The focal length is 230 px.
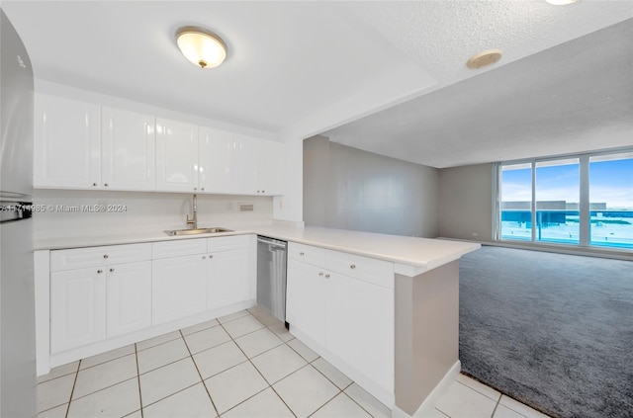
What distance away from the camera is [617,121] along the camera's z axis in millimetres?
3377

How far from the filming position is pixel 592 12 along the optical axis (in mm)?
1085

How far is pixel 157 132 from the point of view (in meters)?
2.31

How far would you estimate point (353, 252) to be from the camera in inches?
58.3

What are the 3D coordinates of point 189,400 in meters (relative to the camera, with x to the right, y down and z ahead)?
(-0.79, 1.20, 1.42)

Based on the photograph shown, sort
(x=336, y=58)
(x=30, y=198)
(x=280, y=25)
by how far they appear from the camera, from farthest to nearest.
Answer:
(x=336, y=58), (x=280, y=25), (x=30, y=198)

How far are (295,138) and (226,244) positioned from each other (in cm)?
167

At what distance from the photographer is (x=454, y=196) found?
757 centimetres

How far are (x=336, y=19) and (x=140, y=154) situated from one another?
83.4 inches

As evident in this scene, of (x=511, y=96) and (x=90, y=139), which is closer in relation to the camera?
(x=90, y=139)

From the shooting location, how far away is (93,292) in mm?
1819

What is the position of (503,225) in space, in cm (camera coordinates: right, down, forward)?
(551, 49, 668)

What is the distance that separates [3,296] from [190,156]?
85.6 inches

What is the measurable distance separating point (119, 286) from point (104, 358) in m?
0.55

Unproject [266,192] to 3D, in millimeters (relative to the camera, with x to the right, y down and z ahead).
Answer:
(-699, -235, 3180)

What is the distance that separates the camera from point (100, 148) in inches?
80.0

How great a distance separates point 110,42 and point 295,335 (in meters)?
2.73

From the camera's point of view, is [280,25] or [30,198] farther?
[280,25]

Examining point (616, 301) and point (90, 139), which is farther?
point (616, 301)

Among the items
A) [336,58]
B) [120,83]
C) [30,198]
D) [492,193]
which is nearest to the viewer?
[30,198]

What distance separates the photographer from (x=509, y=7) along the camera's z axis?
1.07 meters

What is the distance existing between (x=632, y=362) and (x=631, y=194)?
19.5ft

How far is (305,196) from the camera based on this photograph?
11.3 ft
